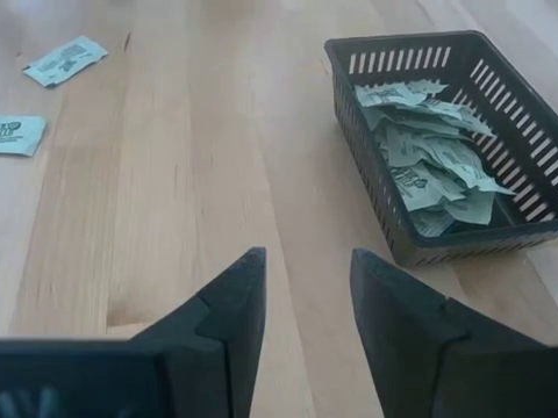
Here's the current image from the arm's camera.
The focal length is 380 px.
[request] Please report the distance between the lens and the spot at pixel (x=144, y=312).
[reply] 19.1 centimeters.
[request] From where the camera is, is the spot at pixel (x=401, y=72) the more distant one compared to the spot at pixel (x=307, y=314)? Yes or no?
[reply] Yes.
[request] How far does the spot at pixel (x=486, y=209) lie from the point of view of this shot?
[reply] 20.2 centimeters.
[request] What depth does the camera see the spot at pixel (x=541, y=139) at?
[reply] 21.4 centimeters.
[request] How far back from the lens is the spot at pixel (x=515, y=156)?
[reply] 23.1 centimeters.
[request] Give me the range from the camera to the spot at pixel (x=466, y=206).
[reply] 20.2 centimeters.
